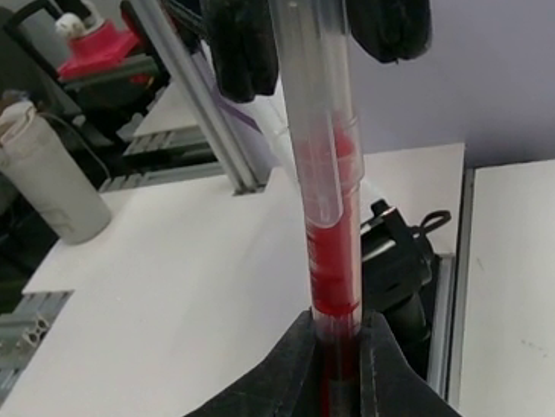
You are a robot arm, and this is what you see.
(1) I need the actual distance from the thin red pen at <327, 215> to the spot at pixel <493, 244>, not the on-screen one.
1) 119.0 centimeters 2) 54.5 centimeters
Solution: 2
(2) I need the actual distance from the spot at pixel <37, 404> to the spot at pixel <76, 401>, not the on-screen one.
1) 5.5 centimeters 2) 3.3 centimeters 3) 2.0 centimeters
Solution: 1
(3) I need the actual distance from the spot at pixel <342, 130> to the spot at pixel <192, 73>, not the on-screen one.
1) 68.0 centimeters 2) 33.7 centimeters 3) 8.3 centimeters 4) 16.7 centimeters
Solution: 1
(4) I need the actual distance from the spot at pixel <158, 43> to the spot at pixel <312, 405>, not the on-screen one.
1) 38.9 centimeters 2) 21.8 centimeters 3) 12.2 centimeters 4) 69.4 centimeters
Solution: 4
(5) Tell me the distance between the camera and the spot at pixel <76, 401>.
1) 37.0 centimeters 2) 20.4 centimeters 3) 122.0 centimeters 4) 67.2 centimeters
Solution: 4
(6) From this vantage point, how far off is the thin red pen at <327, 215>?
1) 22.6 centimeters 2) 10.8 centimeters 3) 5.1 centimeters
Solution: 2
